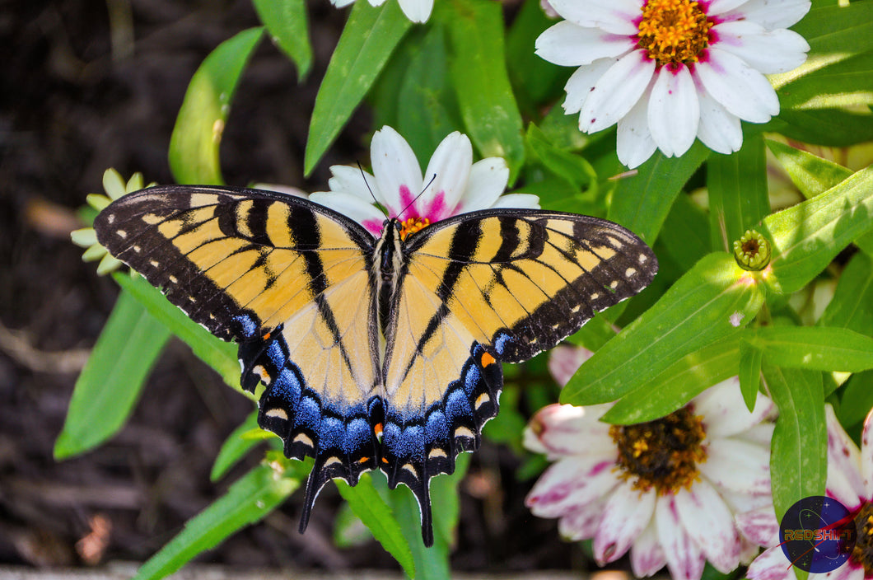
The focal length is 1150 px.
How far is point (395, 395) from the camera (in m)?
0.213
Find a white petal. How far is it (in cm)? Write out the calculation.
Pixel: (579, 44)
Opposite edges: (534, 44), (633, 44)
Apparent size = 633 - 534 = 99 px
Physical size: about 1.7 cm
Distance from the camera = focal length * physical size / apparent size = 1150 * 1.7 / 99 = 19.7 cm
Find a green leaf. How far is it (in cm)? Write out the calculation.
Pixel: (670, 331)
Opposite edges: (562, 401), (749, 275)
Apparent size = sqrt((749 - 562)^2 + (401 - 275)^2) = 225 px
Physical size: about 3.8 cm
Distance from the camera = focal length * physical size / apparent size = 1150 * 3.8 / 225 = 19.4 cm
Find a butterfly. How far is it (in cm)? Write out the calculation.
Pixel: (374, 313)
Opposite edges: (99, 238), (644, 287)
Apparent size = sqrt((644 - 99)^2 + (287 - 238)^2) = 547 px
Physical size: about 9.9 cm
Distance from the camera = focal length * physical size / apparent size = 1150 * 9.9 / 547 = 20.8 cm
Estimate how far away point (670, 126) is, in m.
0.198
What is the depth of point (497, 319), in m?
0.202
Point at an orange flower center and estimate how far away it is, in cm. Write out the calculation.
Pixel: (662, 451)
Opposite edges: (617, 463), (706, 437)
Apparent size = sqrt((706 - 617)^2 + (463 - 437)^2) = 93 px
Physical size: about 1.8 cm
Distance from the camera = focal length * physical size / apparent size = 1150 * 1.8 / 93 = 22.3 cm
